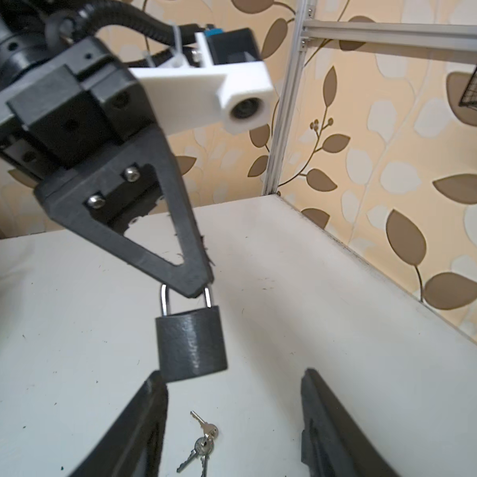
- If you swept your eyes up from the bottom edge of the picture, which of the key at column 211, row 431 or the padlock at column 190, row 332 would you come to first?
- The key
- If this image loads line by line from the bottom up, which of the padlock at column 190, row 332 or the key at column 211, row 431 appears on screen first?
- The key
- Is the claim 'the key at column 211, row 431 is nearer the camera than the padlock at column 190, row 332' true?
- No
